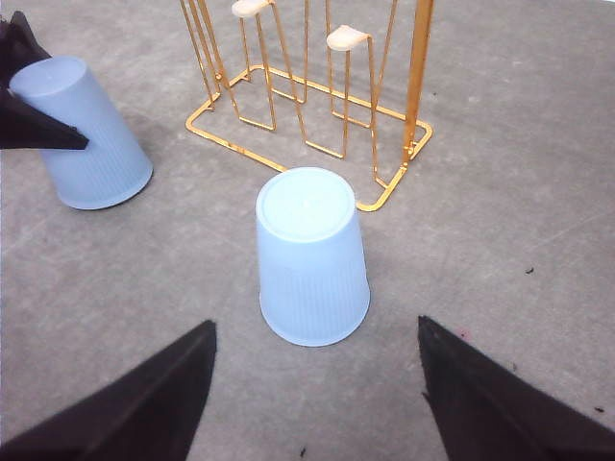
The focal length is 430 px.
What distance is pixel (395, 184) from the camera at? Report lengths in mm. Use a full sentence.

The estimated depth of pixel (395, 184) from the camera is 388 mm.

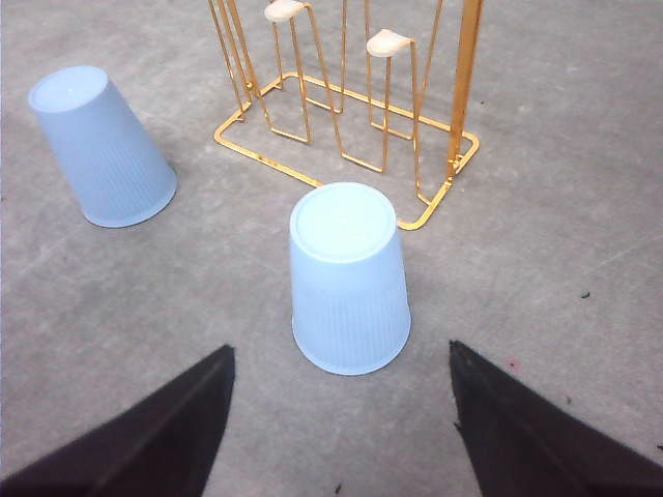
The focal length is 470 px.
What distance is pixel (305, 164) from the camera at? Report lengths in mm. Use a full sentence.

The estimated depth of pixel (305, 164) from the camera is 431 mm.

